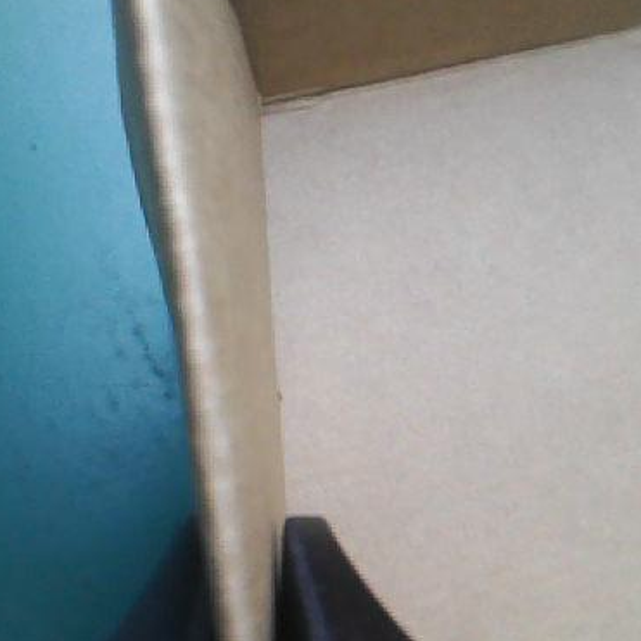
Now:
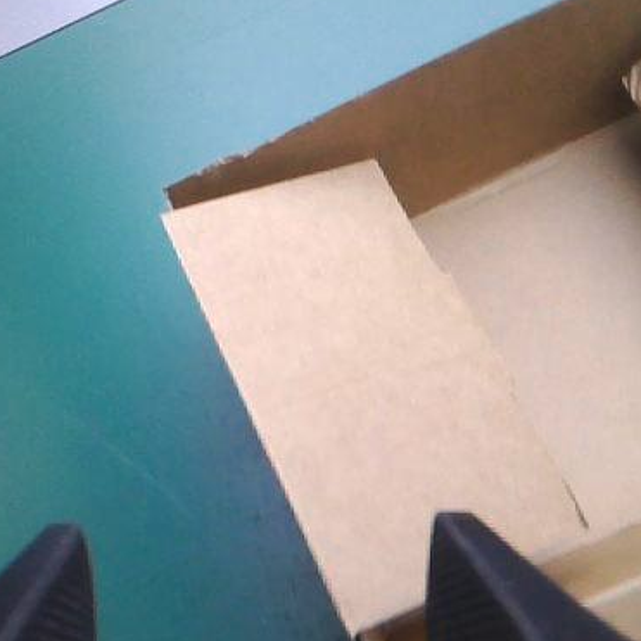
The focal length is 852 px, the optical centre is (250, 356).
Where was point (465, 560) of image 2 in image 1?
on the gripper
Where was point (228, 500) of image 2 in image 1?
[47, 532]
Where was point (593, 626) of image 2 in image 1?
on the gripper
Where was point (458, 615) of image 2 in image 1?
on the gripper
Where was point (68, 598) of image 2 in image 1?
on the gripper
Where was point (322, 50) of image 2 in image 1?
out of view
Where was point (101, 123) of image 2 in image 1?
out of view
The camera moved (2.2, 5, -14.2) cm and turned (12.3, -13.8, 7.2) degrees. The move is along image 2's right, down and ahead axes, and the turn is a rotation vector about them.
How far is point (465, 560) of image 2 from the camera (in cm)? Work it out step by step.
Same point in image 1: it moves with the camera, so can't triangulate
Depth by eye ≈ 10.0 cm
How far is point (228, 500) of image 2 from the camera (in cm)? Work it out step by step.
Same point in image 1: (47, 532)
Lens distortion: small
With the camera's turn undone = (47, 532) rotated by (-12.3, 13.8, -7.2) degrees = (286, 741)
Disparity in y = 741 - 500 = 241 px
Pixels from centre = 741 - 356 = 385 px
Depth = (focal length × move down - pixels from centre × move ahead) / disparity = (852 × 5 - 385 × (-14.2)) / 241 = (4260 - (-5467)) / 241 = 9727 / 241 = 40.4 cm
